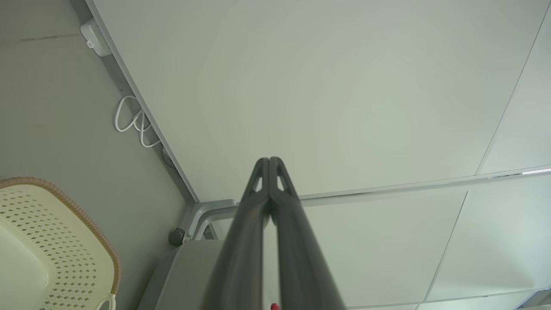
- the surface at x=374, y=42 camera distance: 572 mm
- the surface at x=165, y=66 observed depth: 612 mm
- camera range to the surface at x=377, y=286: 1360 mm
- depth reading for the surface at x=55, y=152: 459 mm
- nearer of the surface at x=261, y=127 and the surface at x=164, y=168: The surface at x=261, y=127
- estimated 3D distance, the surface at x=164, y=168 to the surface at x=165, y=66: 423 mm
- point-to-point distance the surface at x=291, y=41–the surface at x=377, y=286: 1578 mm
